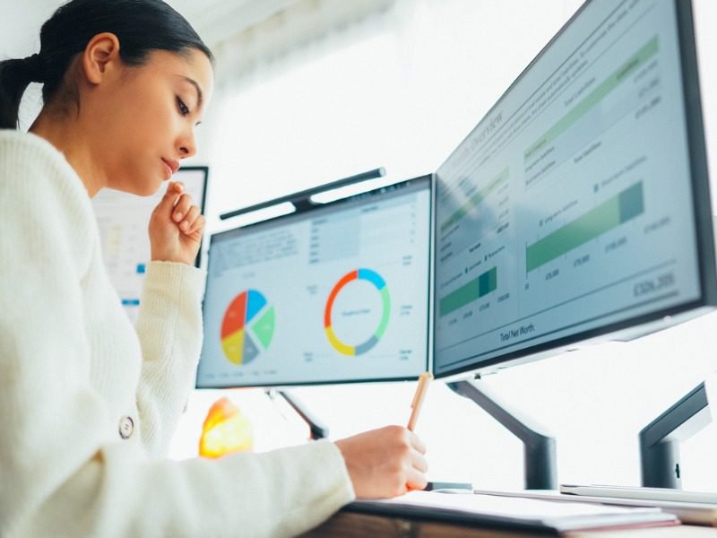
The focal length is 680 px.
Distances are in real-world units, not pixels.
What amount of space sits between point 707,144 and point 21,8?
2.60 meters

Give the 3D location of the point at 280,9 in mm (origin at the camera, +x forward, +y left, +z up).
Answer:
(2338, 270, 892)

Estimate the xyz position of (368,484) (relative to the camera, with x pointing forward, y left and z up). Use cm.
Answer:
(62, -1, -20)

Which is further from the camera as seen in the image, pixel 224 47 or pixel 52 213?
pixel 224 47

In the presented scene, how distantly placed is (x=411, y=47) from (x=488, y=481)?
3.72 ft

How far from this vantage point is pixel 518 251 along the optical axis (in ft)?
2.85

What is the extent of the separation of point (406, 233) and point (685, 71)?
721mm

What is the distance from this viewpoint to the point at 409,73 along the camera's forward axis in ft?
5.99

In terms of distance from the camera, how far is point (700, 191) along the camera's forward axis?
0.55 metres

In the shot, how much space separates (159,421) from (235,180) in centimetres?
138

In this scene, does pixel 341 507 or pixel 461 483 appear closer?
pixel 341 507

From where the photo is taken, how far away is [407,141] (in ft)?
5.85

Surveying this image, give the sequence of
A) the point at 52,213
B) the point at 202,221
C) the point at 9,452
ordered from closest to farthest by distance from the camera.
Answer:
the point at 9,452, the point at 52,213, the point at 202,221

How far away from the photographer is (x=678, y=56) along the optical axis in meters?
0.60

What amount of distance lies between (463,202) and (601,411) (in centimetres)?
46

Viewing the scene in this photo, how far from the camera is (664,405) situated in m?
1.12

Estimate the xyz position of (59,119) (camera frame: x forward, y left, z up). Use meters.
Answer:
(0.94, 0.41, 0.21)

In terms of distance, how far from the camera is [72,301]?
0.58 m

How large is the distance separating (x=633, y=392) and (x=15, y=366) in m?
0.98

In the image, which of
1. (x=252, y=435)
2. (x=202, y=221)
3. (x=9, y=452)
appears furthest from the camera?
(x=252, y=435)

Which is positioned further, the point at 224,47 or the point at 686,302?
the point at 224,47

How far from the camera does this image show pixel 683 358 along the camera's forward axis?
1060 mm

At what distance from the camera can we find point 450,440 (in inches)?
58.2
